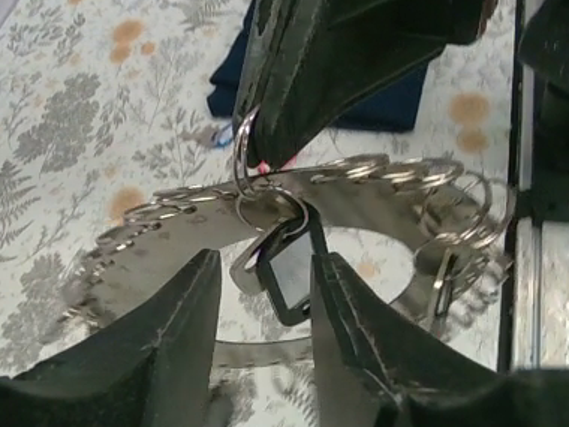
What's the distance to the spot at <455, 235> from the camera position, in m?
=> About 0.154 metres.
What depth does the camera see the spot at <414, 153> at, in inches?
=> About 21.6 inches.
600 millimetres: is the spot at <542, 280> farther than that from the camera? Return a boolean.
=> False
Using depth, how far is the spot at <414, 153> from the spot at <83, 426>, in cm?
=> About 52.5 centimetres.
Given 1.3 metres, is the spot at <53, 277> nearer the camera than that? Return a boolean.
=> True
